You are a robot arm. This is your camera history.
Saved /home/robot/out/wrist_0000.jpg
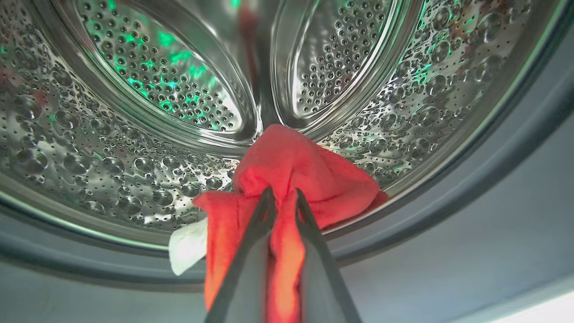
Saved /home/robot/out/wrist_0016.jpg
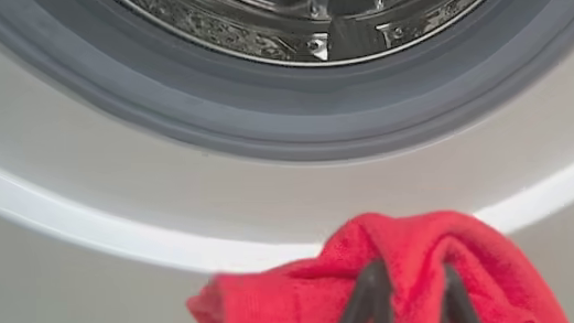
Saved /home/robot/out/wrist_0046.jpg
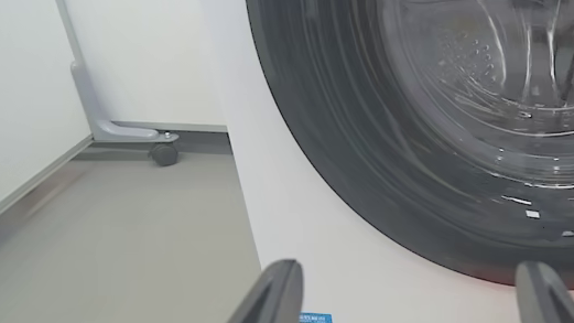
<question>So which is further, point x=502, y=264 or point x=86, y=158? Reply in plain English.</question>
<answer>Looks like point x=86, y=158.</answer>
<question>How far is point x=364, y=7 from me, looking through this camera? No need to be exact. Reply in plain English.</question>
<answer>43 cm, roughly.</answer>
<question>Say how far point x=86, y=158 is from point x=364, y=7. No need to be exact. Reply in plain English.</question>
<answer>Roughly 116 cm in a straight line.</answer>
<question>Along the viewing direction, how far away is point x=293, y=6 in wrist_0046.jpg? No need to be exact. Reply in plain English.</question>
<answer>Estimated at 41 cm.</answer>
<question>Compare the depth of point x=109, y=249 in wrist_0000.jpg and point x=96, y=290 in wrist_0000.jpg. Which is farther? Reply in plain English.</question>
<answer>Point x=109, y=249 in wrist_0000.jpg is further away.</answer>
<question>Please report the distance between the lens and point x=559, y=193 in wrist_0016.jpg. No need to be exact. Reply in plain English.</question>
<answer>Somewhere near 28 cm.</answer>
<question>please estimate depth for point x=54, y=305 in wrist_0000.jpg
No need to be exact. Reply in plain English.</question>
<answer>11 cm from the camera.</answer>
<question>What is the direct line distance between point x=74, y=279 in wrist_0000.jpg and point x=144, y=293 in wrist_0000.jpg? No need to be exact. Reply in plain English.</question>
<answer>It comes to 4 cm.</answer>
